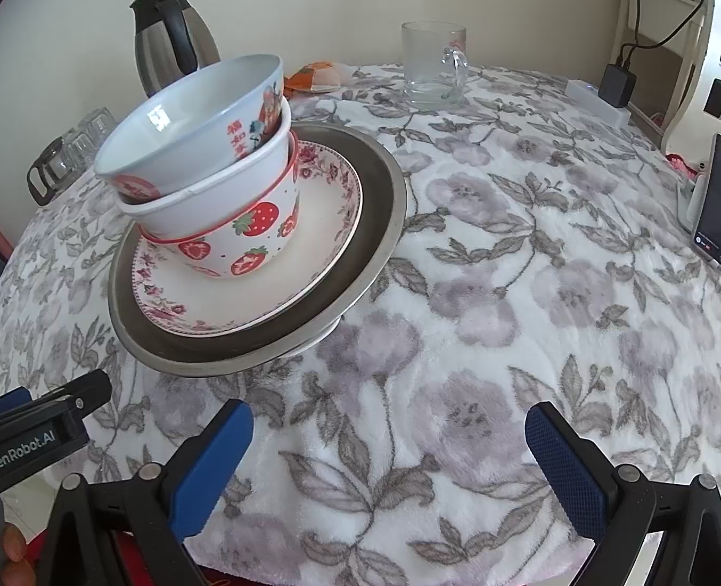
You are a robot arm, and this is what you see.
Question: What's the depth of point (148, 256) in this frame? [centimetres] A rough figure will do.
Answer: 22

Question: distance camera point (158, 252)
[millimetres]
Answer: 225

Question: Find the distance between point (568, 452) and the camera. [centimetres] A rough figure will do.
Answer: 7

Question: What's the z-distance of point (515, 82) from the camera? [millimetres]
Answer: 418

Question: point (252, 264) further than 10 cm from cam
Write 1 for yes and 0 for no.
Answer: 1

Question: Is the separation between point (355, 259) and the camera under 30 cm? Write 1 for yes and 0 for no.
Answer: 1

